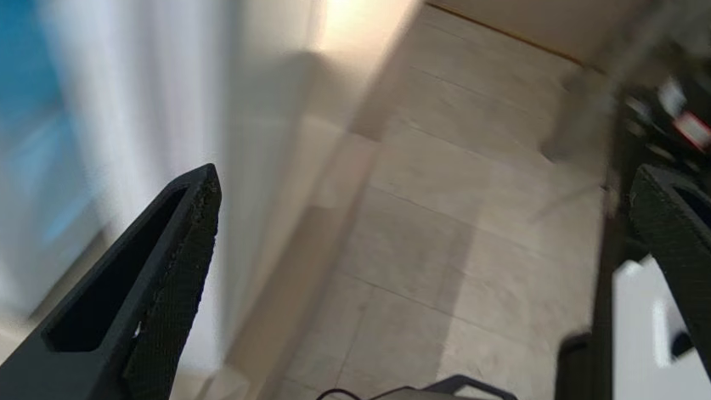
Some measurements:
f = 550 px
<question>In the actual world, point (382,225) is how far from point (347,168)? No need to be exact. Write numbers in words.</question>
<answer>sixty-one centimetres</answer>
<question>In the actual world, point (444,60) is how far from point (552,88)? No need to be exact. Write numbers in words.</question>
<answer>fifty-three centimetres</answer>
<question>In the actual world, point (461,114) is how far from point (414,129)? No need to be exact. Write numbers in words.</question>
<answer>twenty-five centimetres</answer>
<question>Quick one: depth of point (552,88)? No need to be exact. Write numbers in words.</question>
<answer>two hundred forty-six centimetres</answer>
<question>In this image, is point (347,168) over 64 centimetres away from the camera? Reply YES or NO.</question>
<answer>YES</answer>
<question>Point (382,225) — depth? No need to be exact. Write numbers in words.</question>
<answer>one hundred seventy-six centimetres</answer>
